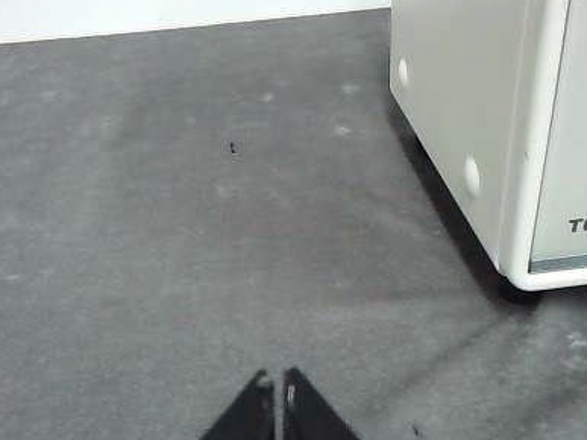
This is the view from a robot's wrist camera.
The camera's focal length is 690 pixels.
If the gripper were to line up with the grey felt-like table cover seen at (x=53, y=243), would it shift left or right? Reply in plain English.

Pretty sure it's left.

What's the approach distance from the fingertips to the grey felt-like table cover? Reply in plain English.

23.4 cm ahead.

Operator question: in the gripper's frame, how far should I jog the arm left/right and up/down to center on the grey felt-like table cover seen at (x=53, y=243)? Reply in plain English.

The gripper should go 12.3 cm to the left and 6.9 cm down.

